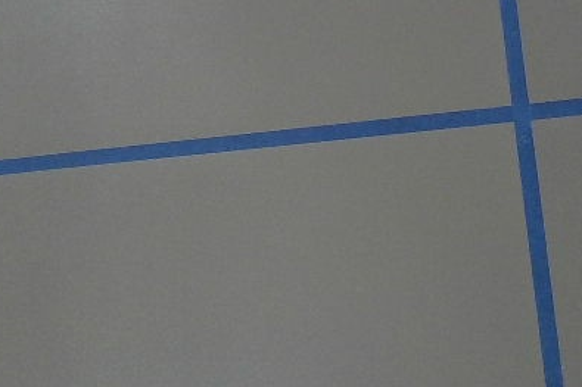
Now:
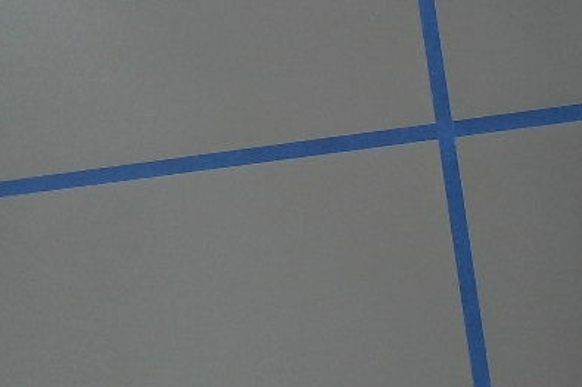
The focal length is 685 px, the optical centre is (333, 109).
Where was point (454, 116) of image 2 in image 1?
[531, 99]
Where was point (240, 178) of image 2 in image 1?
[312, 156]
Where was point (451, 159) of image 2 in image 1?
[527, 142]
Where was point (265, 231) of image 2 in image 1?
[335, 209]
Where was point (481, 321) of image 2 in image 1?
[553, 308]
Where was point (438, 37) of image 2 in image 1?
[516, 18]
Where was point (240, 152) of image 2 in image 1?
[312, 129]
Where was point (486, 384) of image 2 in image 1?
[557, 372]
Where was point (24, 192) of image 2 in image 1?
[99, 162]
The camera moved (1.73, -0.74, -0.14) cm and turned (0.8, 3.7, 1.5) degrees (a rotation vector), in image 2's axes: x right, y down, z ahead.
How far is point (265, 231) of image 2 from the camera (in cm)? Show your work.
Same point in image 1: (335, 209)
Lens distortion: small
Corrected for the turn = (335, 209) rotated by (-0.8, -3.7, -1.5) degrees = (293, 219)
Disparity in x = 293 − 265 = 28 px
Pixels from centre = 293 − 333 = -40 px
Depth = (focal length × move right − pixels from centre × move ahead) / disparity = (685 × 1.73 − (-40) × (-0.14)) / 28 = (1185.05 − 5.6) / 28 = 1179.45 / 28 = 42.1 cm
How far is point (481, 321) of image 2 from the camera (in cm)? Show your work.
Same point in image 1: (553, 308)
Lens distortion: small
Corrected for the turn = (553, 308) rotated by (-0.8, -3.7, -1.5) degrees = (511, 309)
Disparity in x = 511 − 481 = 30 px
Pixels from centre = 511 − 333 = 178 px
Depth = (focal length × move right − pixels from centre × move ahead) / disparity = (685 × 1.73 − 178 × (-0.14)) / 30 = (1185.05 − (-24.92)) / 30 = 1209.97 / 30 = 40.3 cm
